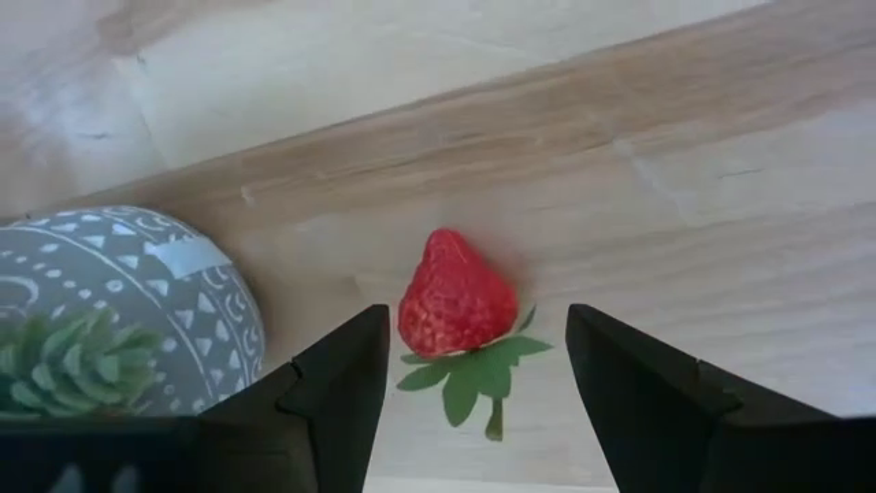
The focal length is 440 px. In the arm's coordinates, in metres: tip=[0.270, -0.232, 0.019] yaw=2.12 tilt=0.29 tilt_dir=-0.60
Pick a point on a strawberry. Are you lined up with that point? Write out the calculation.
Strawberry: pixel (455, 300)
Spot straight below the gripper: (485, 319)
Offset right in the image ≈ -0.008 m
Offset up in the image ≈ 0.004 m
Image right, in the arm's axes = (cos(yaw), sin(yaw)) = (cos(2.12), sin(2.12)) = (-0.522, 0.853)
Image up, in the arm's axes = (-sin(yaw), cos(yaw)) = (-0.853, -0.522)
Move = offset right × image right + offset up × image up = -0.008 × (-0.522, 0.853) + 0.004 × (-0.853, -0.522) = (0.001, -0.009) m
New position = tip + move = (0.270, -0.232) + (0.001, -0.009) = (0.271, -0.241) m
Length of the move = √(0.001² + (-0.009)²) = 0.009 m
Lined up (within 0.02 m)? 0.009 < 0.02, so yes
